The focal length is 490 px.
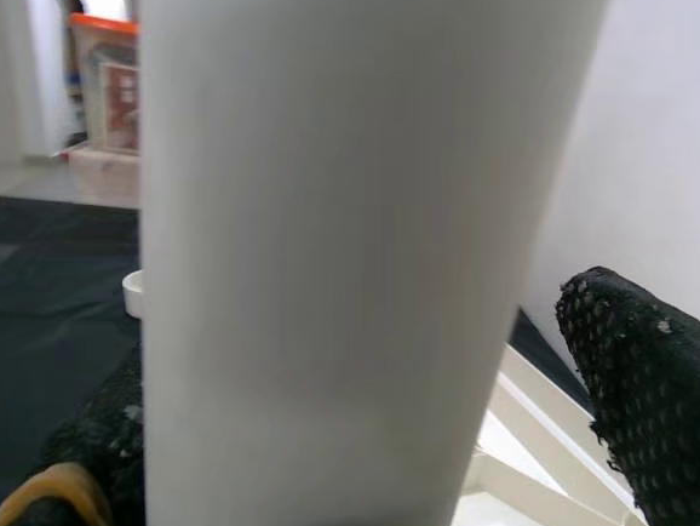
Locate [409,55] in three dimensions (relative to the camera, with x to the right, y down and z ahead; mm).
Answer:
(5, -17, 40)

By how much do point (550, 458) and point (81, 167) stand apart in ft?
3.397

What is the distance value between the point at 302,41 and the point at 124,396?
2.06 inches

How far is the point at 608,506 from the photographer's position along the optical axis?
0.342m

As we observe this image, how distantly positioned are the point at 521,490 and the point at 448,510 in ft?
1.063

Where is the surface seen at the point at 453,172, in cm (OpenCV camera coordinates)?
(1.0, -0.8, 4.4)

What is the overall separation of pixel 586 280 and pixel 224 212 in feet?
0.236

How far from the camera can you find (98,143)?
1067mm

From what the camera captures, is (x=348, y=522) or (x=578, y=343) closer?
(x=348, y=522)

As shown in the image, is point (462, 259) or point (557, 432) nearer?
point (462, 259)

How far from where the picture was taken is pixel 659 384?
0.067 metres

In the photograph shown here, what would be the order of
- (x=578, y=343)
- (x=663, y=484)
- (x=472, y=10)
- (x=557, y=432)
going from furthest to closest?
(x=557, y=432) > (x=578, y=343) > (x=663, y=484) > (x=472, y=10)

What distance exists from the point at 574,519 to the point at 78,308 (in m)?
0.495

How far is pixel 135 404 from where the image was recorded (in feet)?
0.217

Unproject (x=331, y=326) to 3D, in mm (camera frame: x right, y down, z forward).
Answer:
(-2, 6, 48)

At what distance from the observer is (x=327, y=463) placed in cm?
5.4

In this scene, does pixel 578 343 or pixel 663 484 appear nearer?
pixel 663 484

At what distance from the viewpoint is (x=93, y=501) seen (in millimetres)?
59

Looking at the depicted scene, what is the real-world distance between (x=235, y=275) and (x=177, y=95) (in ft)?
0.057

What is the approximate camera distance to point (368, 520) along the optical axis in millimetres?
58

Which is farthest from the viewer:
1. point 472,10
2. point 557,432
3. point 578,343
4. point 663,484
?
point 557,432

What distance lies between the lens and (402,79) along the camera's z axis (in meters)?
0.040

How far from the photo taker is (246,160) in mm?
43
